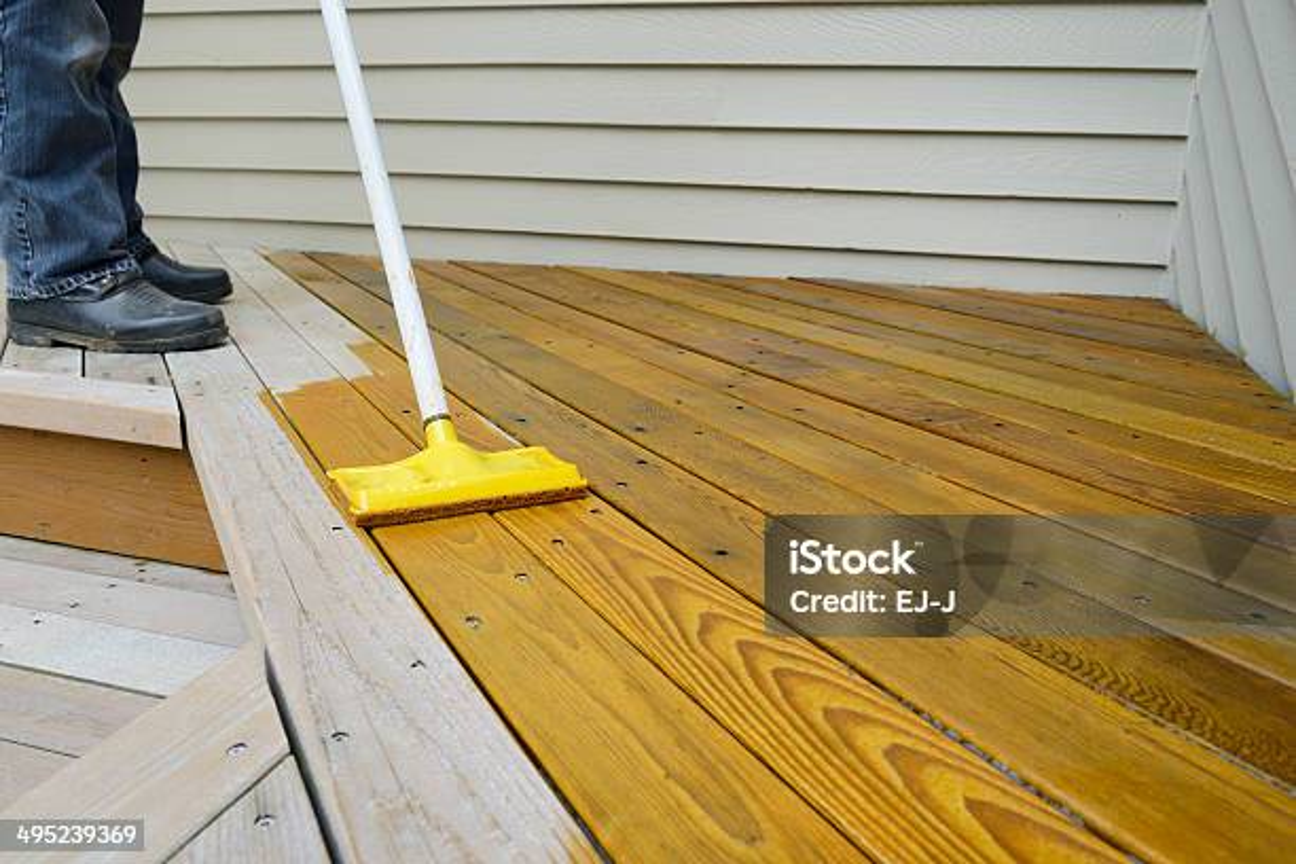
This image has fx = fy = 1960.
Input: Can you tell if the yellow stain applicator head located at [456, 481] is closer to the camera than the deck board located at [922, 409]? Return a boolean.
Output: true
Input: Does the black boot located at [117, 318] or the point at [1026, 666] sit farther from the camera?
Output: the black boot located at [117, 318]
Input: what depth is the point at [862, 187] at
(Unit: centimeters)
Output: 346.1 cm
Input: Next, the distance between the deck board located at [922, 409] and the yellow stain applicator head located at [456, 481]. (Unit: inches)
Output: 27.2 in
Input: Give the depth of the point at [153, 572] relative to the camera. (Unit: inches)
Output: 95.6 in
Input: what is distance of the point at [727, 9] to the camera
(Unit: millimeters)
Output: 3487 mm
